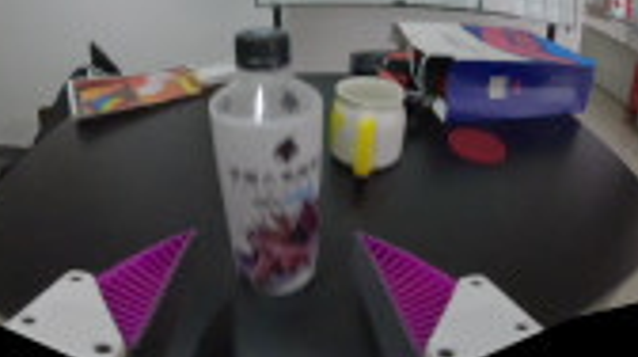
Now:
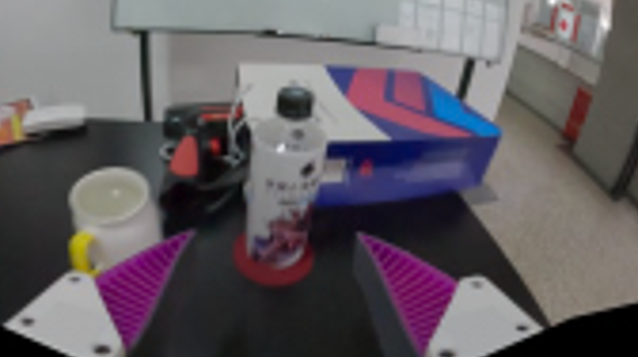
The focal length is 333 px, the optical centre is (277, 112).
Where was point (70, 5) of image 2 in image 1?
out of view
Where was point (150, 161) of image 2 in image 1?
hidden
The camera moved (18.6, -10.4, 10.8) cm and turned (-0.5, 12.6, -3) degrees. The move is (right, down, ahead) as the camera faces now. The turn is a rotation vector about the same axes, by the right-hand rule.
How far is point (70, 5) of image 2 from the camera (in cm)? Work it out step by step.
In image 1: out of view, so can't triangulate
Depth by eye ~ 111.8 cm
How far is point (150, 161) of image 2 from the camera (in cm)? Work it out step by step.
In image 1: hidden, so can't triangulate
Depth by eye ~ 48.1 cm
